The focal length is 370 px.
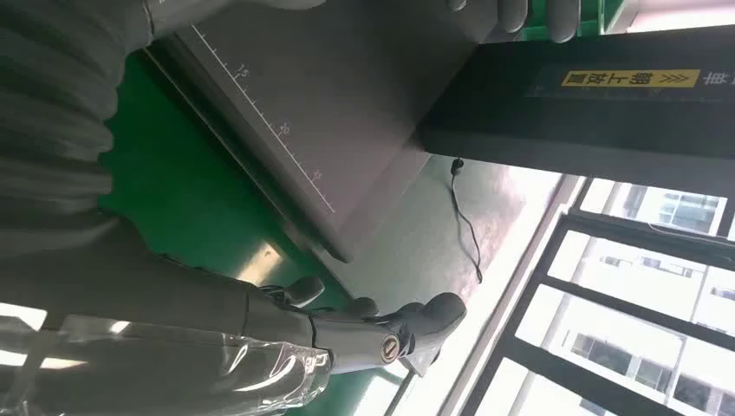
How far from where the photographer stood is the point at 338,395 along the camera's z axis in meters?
0.511

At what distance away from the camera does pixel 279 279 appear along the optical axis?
1.175 ft
